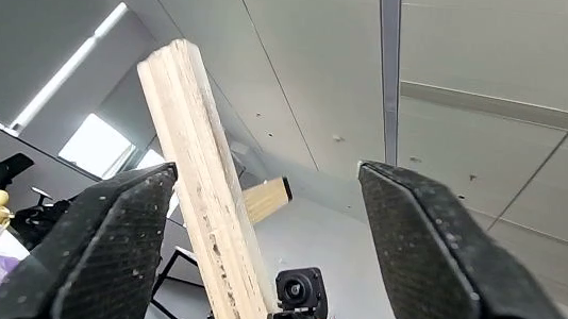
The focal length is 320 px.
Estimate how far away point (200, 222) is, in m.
0.188
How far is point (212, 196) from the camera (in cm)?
18.8
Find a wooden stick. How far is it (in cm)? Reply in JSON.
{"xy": [211, 225], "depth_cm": 18.6}
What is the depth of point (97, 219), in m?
0.063
